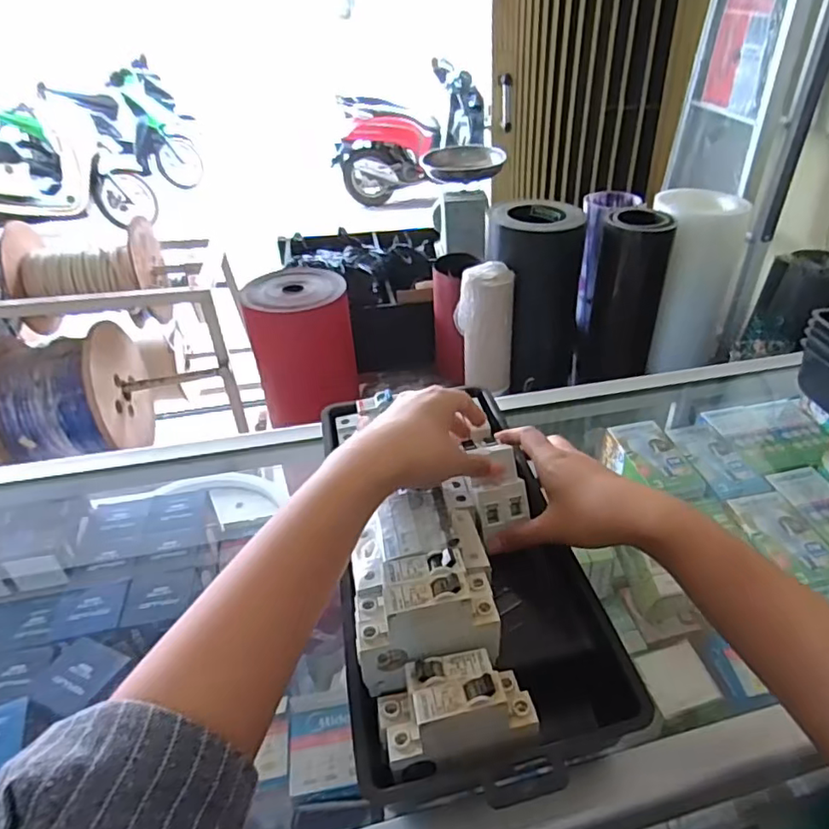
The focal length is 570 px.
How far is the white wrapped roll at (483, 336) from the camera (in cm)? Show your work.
Edge pixels: (487, 260), (482, 389)
True size: about 30.9 cm
Size in pixels = sqrt((487 - 482)^2 + (389 - 260)^2) = 129 px
Depth = focal length * true size / size in pixels = 570 * 30.9 / 129 = 136.5 cm
